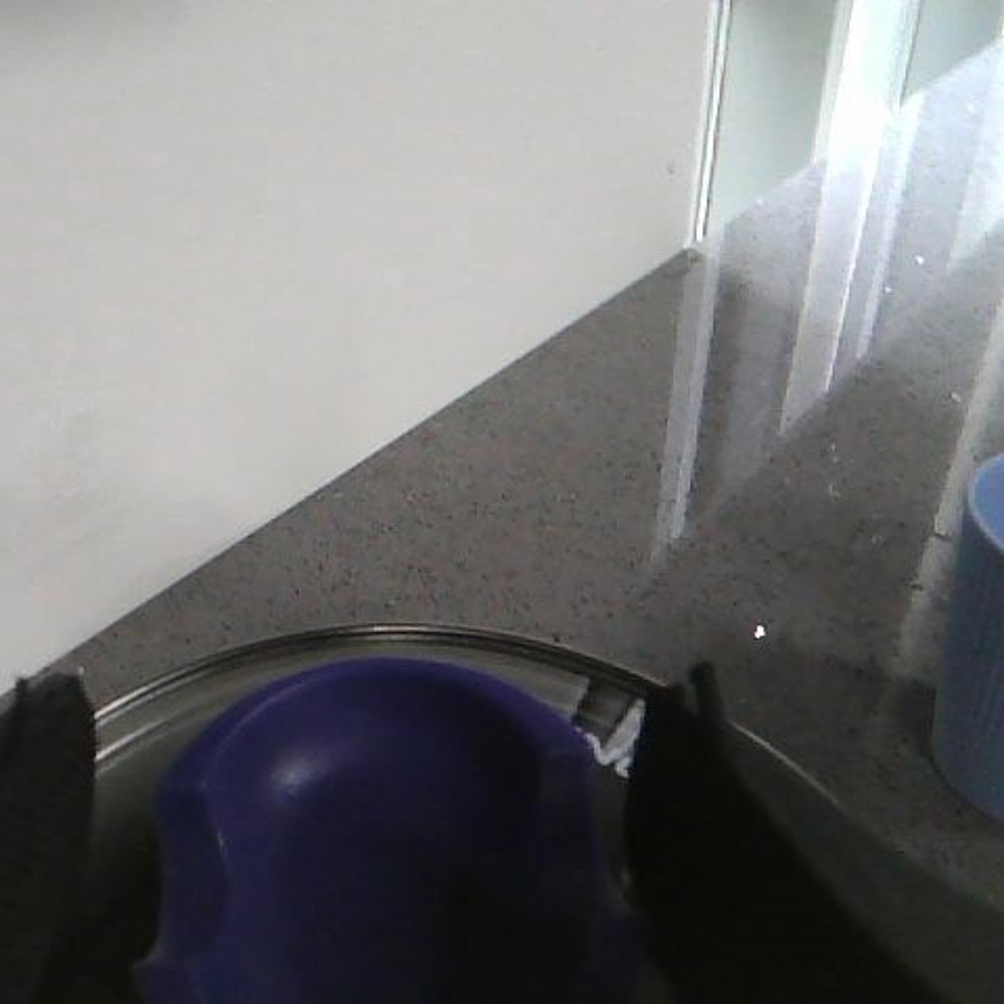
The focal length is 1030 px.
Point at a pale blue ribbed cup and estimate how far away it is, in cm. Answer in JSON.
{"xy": [988, 689], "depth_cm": 32.2}
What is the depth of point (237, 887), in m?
0.123
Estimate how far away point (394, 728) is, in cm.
13.9
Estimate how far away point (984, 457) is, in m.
0.519
